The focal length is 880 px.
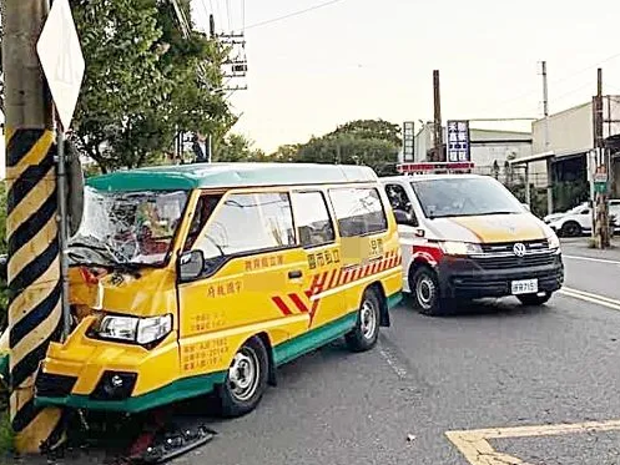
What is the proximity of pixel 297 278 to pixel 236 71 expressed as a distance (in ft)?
119

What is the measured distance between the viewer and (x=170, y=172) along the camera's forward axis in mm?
6814

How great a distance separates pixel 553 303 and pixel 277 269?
21.3 ft

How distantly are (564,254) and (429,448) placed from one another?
811 inches

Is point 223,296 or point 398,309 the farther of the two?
point 398,309

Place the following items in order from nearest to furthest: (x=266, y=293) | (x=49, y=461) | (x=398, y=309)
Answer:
(x=49, y=461) < (x=266, y=293) < (x=398, y=309)

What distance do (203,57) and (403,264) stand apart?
25.5 ft

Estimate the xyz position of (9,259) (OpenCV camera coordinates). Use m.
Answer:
(-2.02, 0.18, 5.97)

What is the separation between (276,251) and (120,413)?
1756 mm

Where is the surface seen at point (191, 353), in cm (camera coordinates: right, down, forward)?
(-81, 82, 602)

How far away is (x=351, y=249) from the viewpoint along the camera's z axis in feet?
28.1

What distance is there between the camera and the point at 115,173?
23.5 ft

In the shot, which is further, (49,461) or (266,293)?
(266,293)

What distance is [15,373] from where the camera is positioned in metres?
5.97

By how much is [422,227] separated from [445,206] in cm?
59

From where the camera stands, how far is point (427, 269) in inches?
455

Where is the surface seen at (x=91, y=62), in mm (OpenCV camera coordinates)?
(-2698, -2098, 10920)

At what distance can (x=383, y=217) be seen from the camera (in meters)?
9.72

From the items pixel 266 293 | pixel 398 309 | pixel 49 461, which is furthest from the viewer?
pixel 398 309

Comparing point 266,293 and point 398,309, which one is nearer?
point 266,293

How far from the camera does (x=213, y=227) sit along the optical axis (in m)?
6.51

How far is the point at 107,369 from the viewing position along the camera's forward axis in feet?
18.5

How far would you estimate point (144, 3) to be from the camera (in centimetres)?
1145
